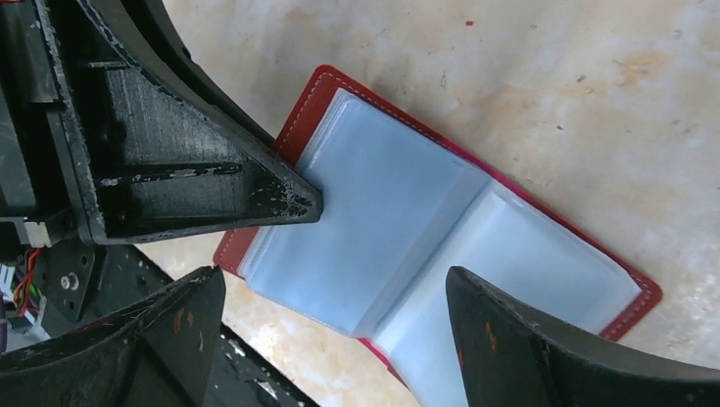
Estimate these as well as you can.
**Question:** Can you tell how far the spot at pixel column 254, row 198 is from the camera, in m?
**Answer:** Depth: 0.161 metres.

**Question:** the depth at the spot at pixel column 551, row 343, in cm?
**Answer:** I'd estimate 8.1 centimetres.

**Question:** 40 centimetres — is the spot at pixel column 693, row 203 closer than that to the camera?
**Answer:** yep

